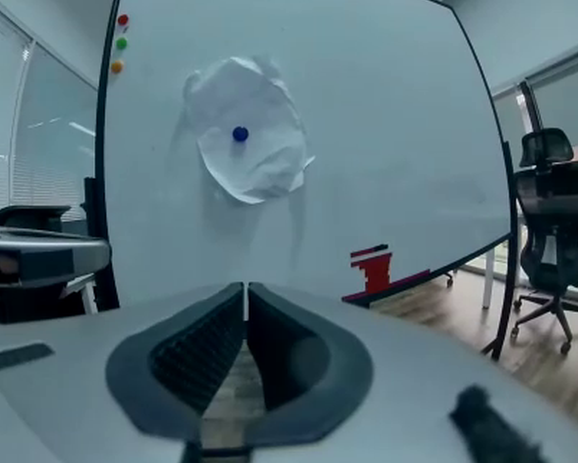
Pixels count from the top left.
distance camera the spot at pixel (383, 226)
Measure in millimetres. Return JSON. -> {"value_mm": 477}
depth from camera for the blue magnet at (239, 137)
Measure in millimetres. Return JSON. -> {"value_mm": 370}
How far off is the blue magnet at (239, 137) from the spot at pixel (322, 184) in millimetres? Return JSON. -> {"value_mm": 188}
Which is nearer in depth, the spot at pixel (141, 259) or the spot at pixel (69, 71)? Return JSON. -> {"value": "spot at pixel (141, 259)"}
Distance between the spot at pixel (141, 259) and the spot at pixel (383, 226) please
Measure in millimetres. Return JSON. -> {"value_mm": 500}
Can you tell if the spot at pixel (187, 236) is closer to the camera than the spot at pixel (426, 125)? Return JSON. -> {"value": true}
